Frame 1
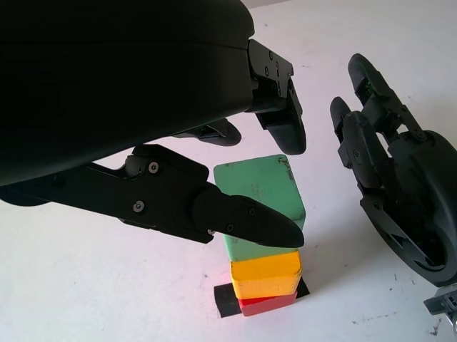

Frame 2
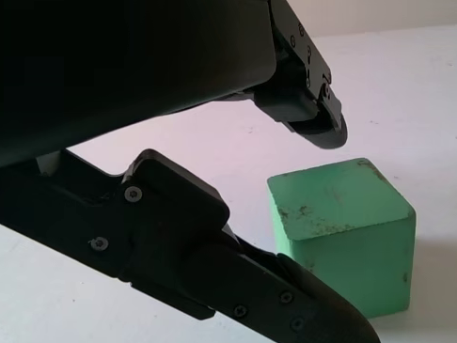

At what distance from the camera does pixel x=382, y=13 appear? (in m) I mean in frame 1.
0.438
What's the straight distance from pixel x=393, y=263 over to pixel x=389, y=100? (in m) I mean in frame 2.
0.214
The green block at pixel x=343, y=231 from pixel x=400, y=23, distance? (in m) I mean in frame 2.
0.491
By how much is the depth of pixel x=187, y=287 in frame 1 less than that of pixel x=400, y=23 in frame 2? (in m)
0.229
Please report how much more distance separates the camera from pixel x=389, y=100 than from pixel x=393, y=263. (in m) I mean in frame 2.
0.175
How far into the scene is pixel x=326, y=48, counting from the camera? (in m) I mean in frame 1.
0.414
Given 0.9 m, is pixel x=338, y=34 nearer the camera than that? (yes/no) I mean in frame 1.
yes
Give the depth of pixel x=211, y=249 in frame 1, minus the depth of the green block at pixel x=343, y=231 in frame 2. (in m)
0.168
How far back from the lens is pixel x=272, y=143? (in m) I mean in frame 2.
0.292
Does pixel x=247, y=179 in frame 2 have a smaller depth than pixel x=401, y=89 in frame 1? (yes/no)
yes
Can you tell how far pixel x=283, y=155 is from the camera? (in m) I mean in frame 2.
0.275
